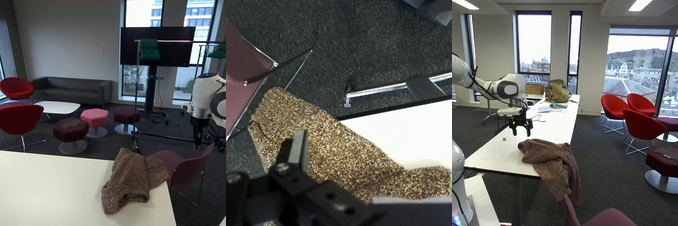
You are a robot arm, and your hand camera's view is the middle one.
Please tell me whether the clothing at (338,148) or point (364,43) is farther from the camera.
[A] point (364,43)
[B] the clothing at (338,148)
A
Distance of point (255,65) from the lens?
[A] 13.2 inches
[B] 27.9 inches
B
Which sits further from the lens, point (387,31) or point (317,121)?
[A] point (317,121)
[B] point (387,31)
B
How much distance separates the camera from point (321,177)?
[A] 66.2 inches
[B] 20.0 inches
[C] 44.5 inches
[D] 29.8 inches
B
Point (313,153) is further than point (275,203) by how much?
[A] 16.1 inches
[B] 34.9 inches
A
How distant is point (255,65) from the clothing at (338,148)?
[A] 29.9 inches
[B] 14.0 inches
B
